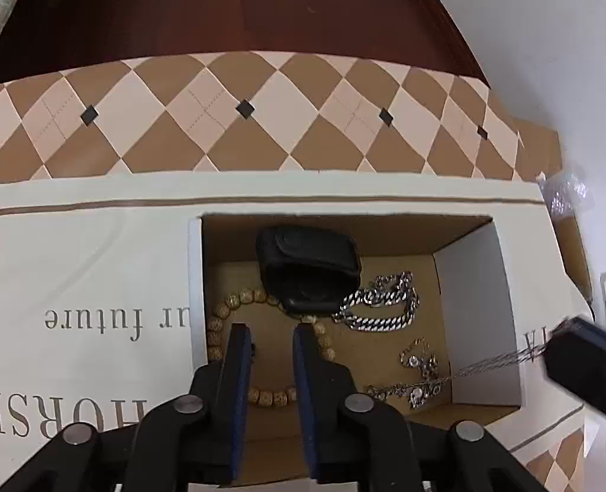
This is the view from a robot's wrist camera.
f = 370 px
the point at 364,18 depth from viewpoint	104.6 cm
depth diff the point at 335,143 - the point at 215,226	10.6 cm
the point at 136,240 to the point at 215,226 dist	7.8 cm
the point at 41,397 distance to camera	16.7 cm
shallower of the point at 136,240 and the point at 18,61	the point at 136,240
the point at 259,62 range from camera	28.0 cm
